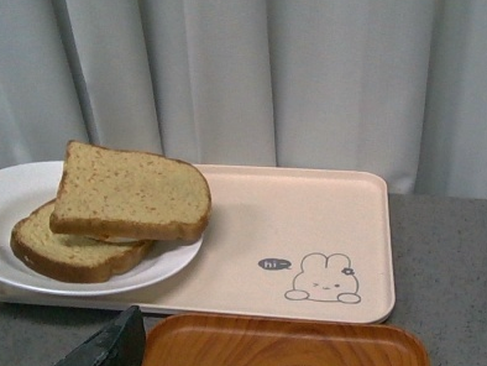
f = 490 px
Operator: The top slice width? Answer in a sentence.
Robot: The breadth of the top slice is about 0.141 m.
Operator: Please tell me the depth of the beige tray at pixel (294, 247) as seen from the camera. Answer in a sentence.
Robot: The distance from the camera to the beige tray at pixel (294, 247) is 0.518 m.
